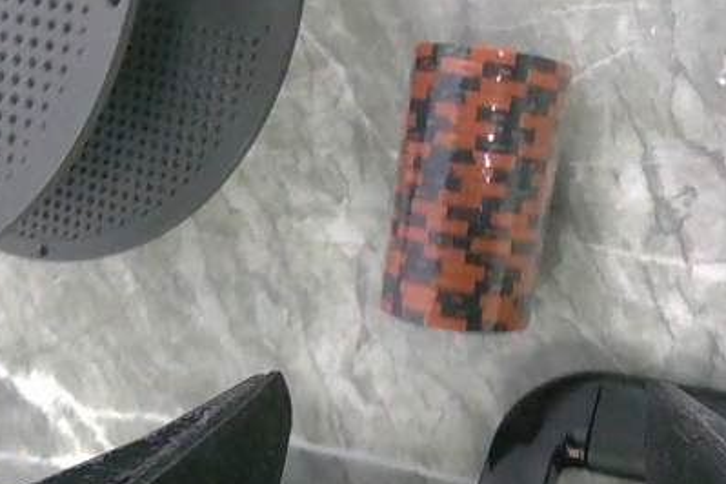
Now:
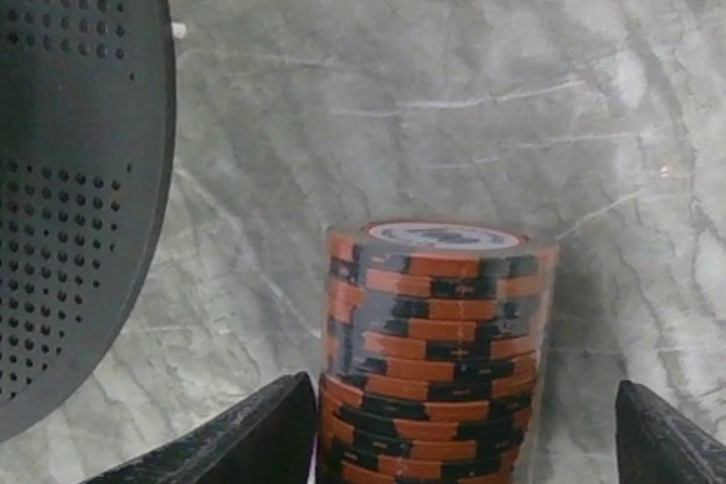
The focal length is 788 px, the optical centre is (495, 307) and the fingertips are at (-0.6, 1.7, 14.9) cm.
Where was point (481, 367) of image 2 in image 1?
[512, 130]
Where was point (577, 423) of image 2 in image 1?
[580, 220]
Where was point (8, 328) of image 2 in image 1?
[161, 152]
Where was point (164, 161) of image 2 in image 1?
[293, 22]
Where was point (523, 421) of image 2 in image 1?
[539, 184]
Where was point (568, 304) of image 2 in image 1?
[580, 129]
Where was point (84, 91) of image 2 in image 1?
out of view
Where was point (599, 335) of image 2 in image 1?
[600, 153]
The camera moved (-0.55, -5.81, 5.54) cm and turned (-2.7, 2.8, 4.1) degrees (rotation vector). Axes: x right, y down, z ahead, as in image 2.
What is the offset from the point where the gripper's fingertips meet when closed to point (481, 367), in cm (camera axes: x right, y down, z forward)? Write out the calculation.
In image 1: (512, 130)
Lens distortion: small
With the camera's turn undone = (512, 130) rotated by (2.7, -2.8, -4.1) degrees = (459, 91)
Parallax in y = 91 - 367 = -276 px
Pixels from centre = 91 - 307 = -216 px
Depth = (focal length * move down - pixels from centre * move ahead) / parallax = (788 * (-5.81) - (-216) * 5.54) / (-276) = (-4578.28 - (-1196.64)) / (-276) = -3381.64 / (-276) = 12.3 cm
Right of the camera = (x - centre x) * depth / focal length = (481 - 495) * 12.3 / 788 = -0.2 cm
Down from the camera = (y - centre y) * depth / focal length = (367 - 307) * 12.3 / 788 = 0.9 cm
From the fingertips = (right, down, depth) - fingertips = (-0.2, 0.9, 12.3) - (-0.6, 1.7, 14.9) = (0.4, -0.8, -2.6) cm
Between the fingers? no
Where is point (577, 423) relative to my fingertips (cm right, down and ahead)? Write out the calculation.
In image 1: (580, 220)
Lens distortion: small
With the camera's turn undone = (580, 220) rotated by (2.7, -2.8, -4.1) degrees = (534, 178)
Parallax in y = 178 - 423 = -245 px
Pixels from centre = 178 - 307 = -129 px
Depth = (focal length * move down - pixels from centre * move ahead) / parallax = (788 * (-5.81) - (-129) * 5.54) / (-245) = (-4578.28 - (-714.66)) / (-245) = -3863.62 / (-245) = 15.8 cm
Right of the camera = (x - centre x) * depth / focal length = (577 - 495) * 15.8 / 788 = 1.6 cm
Down from the camera = (y - centre y) * depth / focal length = (423 - 307) * 15.8 / 788 = 2.3 cm
From the fingertips = (right, down, depth) - fingertips = (1.6, 2.3, 15.8) - (-0.6, 1.7, 14.9) = (2.2, 0.6, 0.9) cm
Between the fingers? maybe
